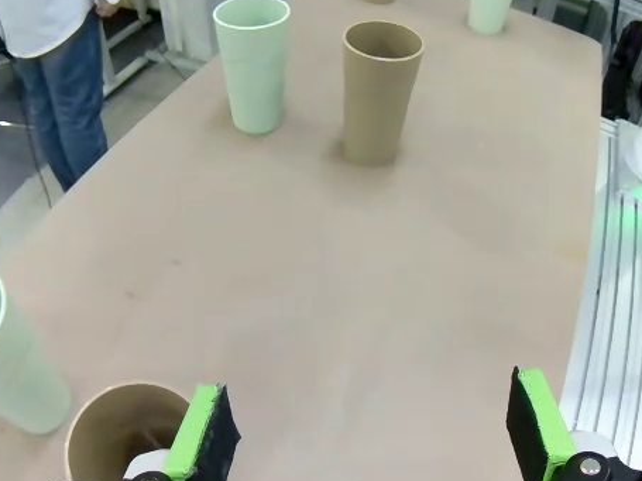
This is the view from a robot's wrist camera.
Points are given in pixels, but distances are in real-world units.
(1) Between point (574, 136) and point (634, 168), how far is it? Answer in a sentence.
Solution: Measured point to point, point (634, 168) and point (574, 136) are 26.0 cm apart.
(2) Point (264, 433) and point (260, 267): how much farther off is the second one? Answer in a sentence.
Solution: Along the viewing axis, point (260, 267) lies beyond point (264, 433) by 11.0 cm.
(3) Compare the depth of point (634, 168) and point (574, 136). Which is farther? Answer in a sentence.
Solution: Between point (574, 136) and point (634, 168), the one that lies farther from the camera is point (634, 168).
(4) is point (425, 150) further away than 100 cm from cam
Solution: No.
(5) Estimate the extra distance from the camera to point (78, 79) compared with point (392, 282). Answer in a sentence.
Solution: Compared with point (392, 282), point (78, 79) is farther from the lens by 69.5 cm.
(6) Based on this photo, what's the distance between point (392, 282) and point (78, 79)? Tell me briefly.
Solution: The distance of point (392, 282) from point (78, 79) is about 110.9 cm.
